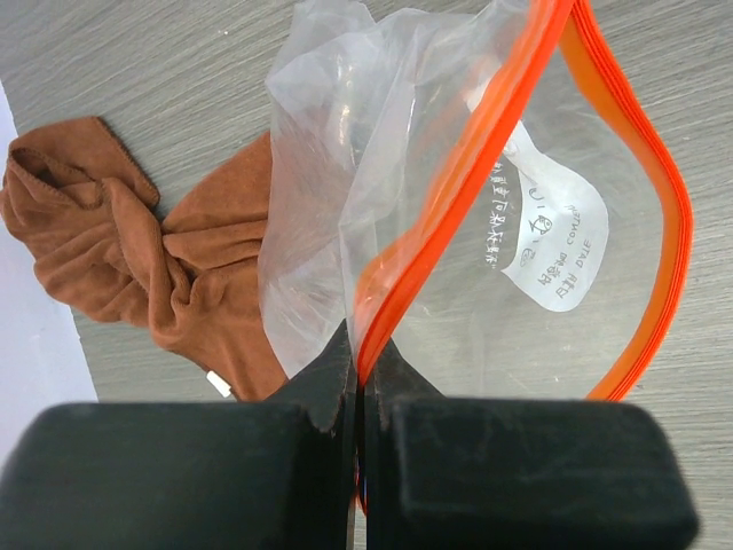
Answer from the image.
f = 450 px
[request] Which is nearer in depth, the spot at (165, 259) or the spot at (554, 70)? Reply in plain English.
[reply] It's the spot at (554, 70).
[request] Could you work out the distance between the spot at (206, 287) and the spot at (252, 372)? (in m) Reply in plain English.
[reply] Around 0.085 m.
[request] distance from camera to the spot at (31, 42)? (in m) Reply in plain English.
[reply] It's 0.431 m away.
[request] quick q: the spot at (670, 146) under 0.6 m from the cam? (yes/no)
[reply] yes
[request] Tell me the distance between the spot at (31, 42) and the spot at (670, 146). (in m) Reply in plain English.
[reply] About 0.550 m.
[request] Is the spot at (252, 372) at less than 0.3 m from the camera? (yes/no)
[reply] no
